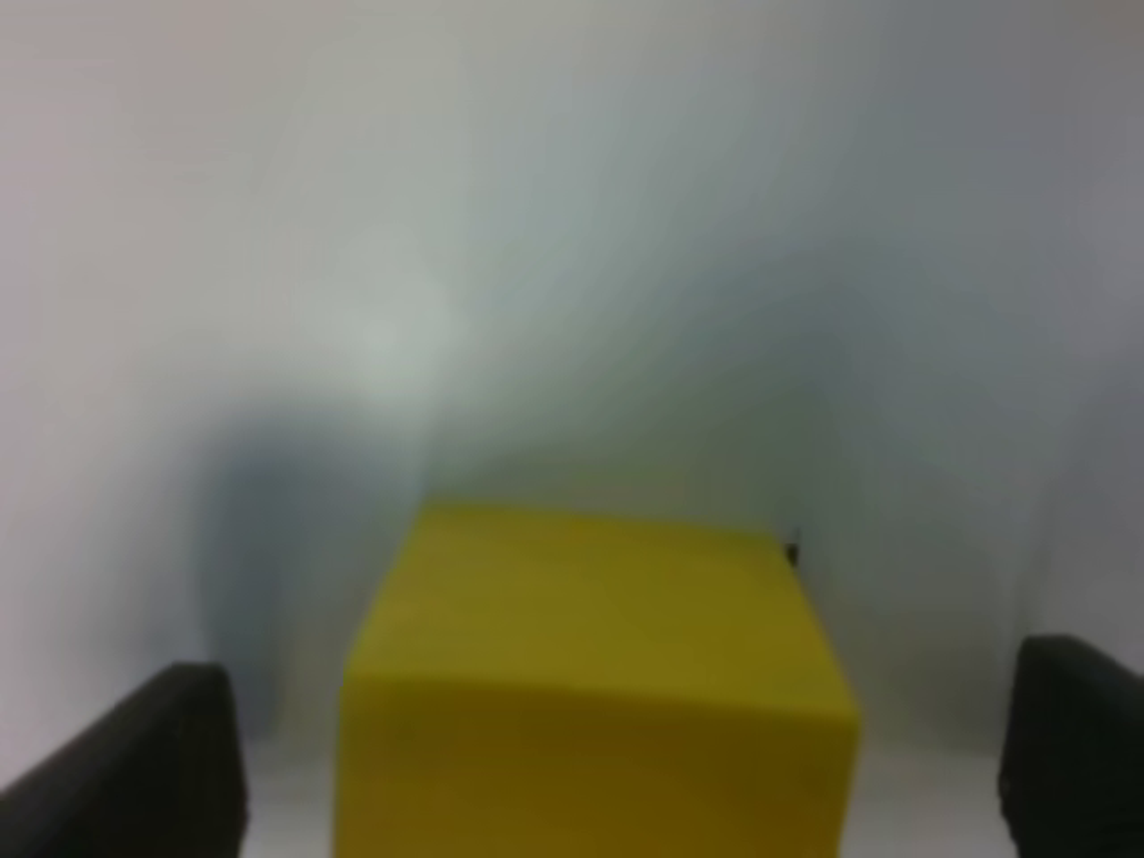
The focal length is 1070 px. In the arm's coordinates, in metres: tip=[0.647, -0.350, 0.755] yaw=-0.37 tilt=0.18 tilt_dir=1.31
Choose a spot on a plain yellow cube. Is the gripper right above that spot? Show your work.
Plain yellow cube: at (588, 698)
Spot straight below the gripper: (610, 712)
Gap right in the picture ≈ -0.003 m
Gap up in the picture ≈ 0.016 m
Picture right, in the arm's axes = (cos(yaw), sin(yaw)) = (cos(-0.37), sin(-0.37)) = (0.932, -0.362)
Picture up, in the arm's axes = (-sin(yaw), cos(yaw)) = (0.362, 0.932)
Move = gap right × picture right + gap up × picture up = -0.003 × (0.932, -0.362) + 0.016 × (0.362, 0.932) = (0.003, 0.016) m
Target = tip + move = (0.647, -0.350) + (0.003, 0.016) = (0.650, -0.334) m
Distance to move = √(0.003² + 0.016²) = 0.016 m
Lined up (within 0.02 m)? 0.016 < 0.02, so yes
